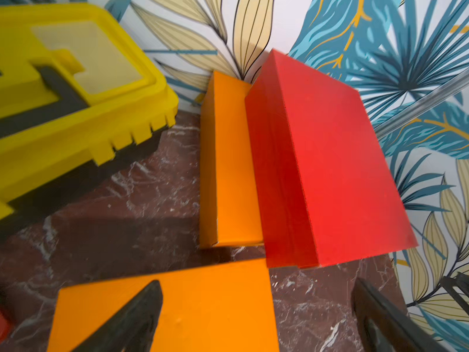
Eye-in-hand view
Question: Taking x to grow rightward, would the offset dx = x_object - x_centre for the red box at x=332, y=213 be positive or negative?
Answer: Positive.

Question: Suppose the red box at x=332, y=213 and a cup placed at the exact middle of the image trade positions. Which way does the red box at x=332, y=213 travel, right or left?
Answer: Left.

